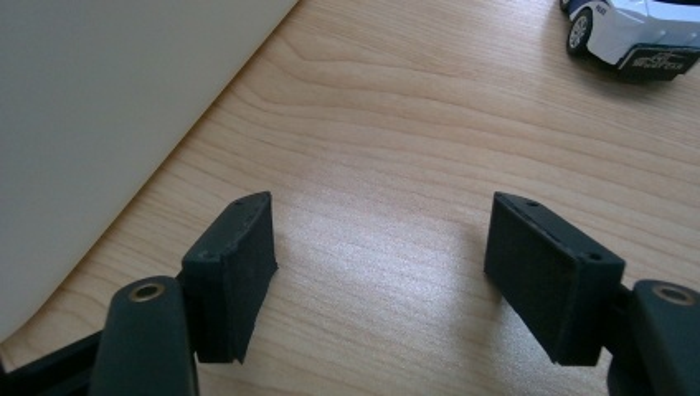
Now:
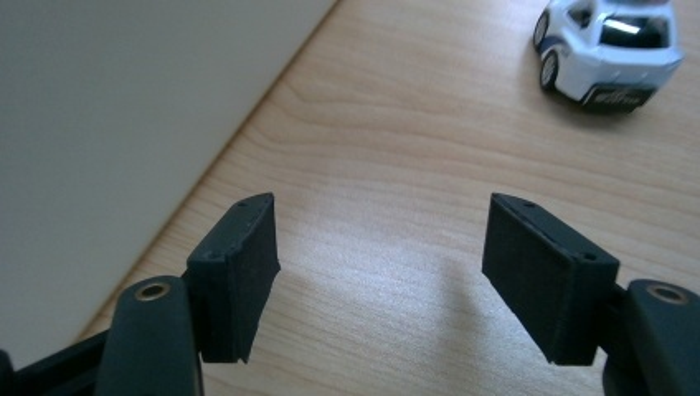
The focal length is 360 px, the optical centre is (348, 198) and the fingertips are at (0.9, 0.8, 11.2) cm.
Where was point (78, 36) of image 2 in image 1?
out of view
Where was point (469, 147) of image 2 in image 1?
[487, 115]
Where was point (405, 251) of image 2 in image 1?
[413, 227]
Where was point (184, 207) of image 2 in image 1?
[162, 170]
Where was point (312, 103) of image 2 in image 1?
[312, 60]
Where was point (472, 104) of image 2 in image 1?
[491, 68]
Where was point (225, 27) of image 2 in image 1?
out of view
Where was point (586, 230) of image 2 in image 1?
[616, 210]
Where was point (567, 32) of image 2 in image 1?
out of view
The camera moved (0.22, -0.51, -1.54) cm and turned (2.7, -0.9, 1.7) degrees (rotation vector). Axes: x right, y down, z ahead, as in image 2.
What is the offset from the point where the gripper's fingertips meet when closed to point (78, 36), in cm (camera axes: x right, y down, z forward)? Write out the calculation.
Match in image 1: out of view, so can't triangulate
Depth by eye ≈ 8.5 cm
Right of the camera = (x - centre x) × depth / focal length = (78 - 348) × 8.5 / 360 = -6.4 cm
Down from the camera = (y - centre y) × depth / focal length = (36 - 198) × 8.5 / 360 = -3.8 cm
From the fingertips = (right, down, depth) - fingertips = (-6.4, -3.8, 8.5) - (0.9, 0.8, 11.2) = (-7.3, -4.6, -2.7) cm
Between the fingers? no
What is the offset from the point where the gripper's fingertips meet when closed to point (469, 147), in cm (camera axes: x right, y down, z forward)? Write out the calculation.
Match in image 1: (487, 115)
Lens distortion: small
Without the rotation = (487, 115) rotated by (-2.7, 0.9, -1.7) degrees = (490, 128)
Disparity in x = 490 - 469 = 21 px
Pixels from centre = 490 - 348 = 142 px
Depth = (focal length × move right - pixels from centre × move ahead) / disparity = (360 × 0.22 - 142 × (-1.54)) / 21 = (79.2 - (-218.68)) / 21 = 297.88 / 21 = 14.2 cm
Right of the camera = (x - centre x) × depth / focal length = (469 - 348) × 14.2 / 360 = 4.8 cm
Down from the camera = (y - centre y) × depth / focal length = (147 - 198) × 14.2 / 360 = -2.0 cm
From the fingertips = (right, down, depth) - fingertips = (4.8, -2.0, 14.2) - (0.9, 0.8, 11.2) = (3.9, -2.8, 3.0) cm
Between the fingers? no
